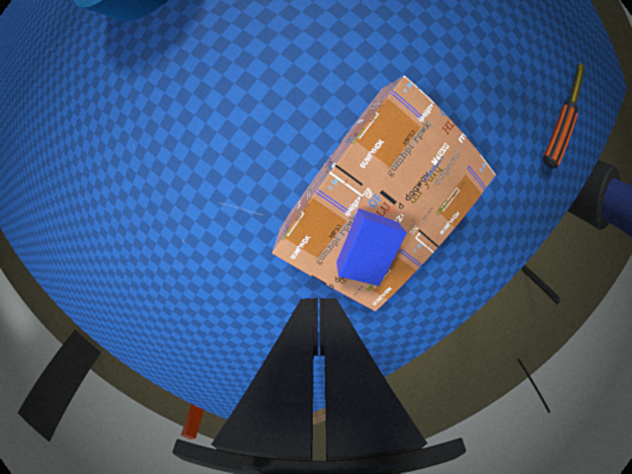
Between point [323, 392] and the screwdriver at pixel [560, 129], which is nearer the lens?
The screwdriver at pixel [560, 129] is closest.
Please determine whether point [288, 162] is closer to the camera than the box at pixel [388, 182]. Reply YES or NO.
NO
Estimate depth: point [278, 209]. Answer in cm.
That's 16.6 cm.
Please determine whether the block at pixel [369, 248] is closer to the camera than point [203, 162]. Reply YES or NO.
YES
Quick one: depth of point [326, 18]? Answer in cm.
Point [326, 18] sits about 10.9 cm away.
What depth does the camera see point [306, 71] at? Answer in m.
Somewhere near 0.126 m.
